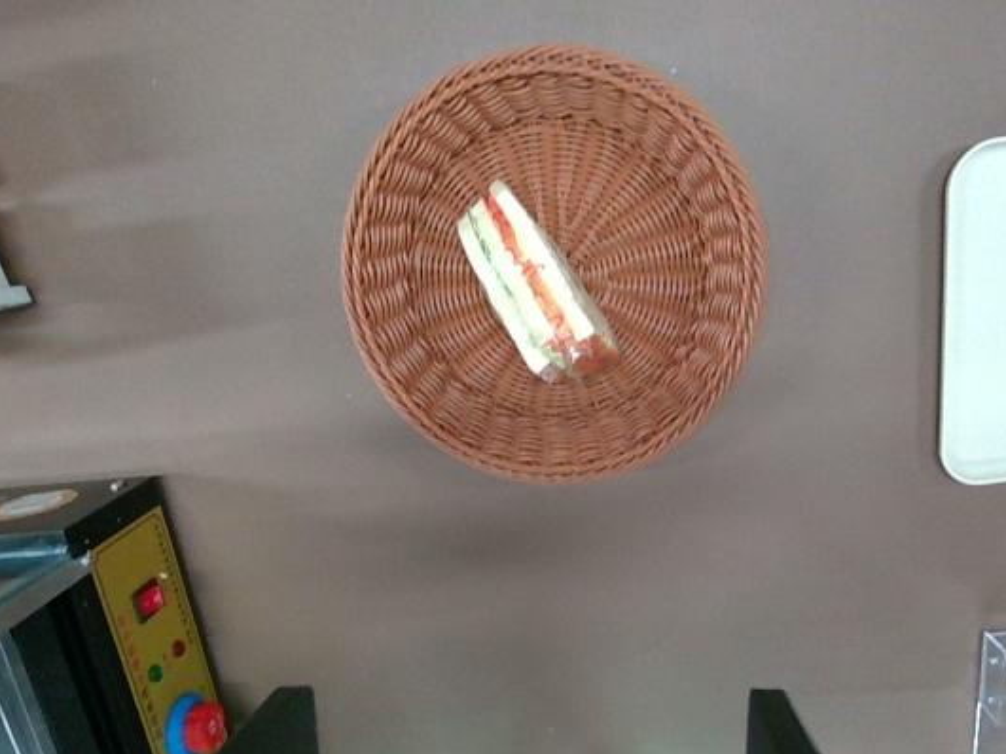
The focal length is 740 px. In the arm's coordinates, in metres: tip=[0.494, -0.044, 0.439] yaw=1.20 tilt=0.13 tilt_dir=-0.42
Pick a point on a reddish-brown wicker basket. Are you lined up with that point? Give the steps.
Reddish-brown wicker basket: pixel (622, 169)
Going straight down, the gripper lands at: (576, 374)
Gap right in the picture ~ 0.036 m
Gap up in the picture ~ 0.148 m
Picture right, in the arm's axes = (cos(yaw), sin(yaw)) = (cos(1.20), sin(1.20)) = (0.362, 0.932)
Picture up, in the arm's axes = (-sin(yaw), cos(yaw)) = (-0.932, 0.362)
Move = gap right * picture right + gap up * picture up = 0.036 * (0.362, 0.932) + 0.148 * (-0.932, 0.362) = (-0.125, 0.087) m
New position = tip + move = (0.494, -0.044) + (-0.125, 0.087) = (0.369, 0.043) m
Length of the move = sqrt((-0.125)**2 + 0.087**2) = 0.152 m
Lined up (within 0.02 m)? 0.152 >= 0.02, so no
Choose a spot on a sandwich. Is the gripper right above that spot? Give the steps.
Sandwich: pixel (563, 340)
Going straight down, the gripper lands at: (576, 374)
Gap right in the picture ~ -0.004 m
Gap up in the picture ~ 0.041 m
Picture right, in the arm's axes = (cos(yaw), sin(yaw)) = (cos(1.20), sin(1.20)) = (0.362, 0.932)
Picture up, in the arm's axes = (-sin(yaw), cos(yaw)) = (-0.932, 0.362)
Move = gap right * picture right + gap up * picture up = -0.004 * (0.362, 0.932) + 0.041 * (-0.932, 0.362) = (-0.040, 0.011) m
New position = tip + move = (0.494, -0.044) + (-0.040, 0.011) = (0.454, -0.033) m
Length of the move = sqrt((-0.040)**2 + 0.011**2) = 0.041 m
Lined up (within 0.02 m)? 0.041 >= 0.02, so no
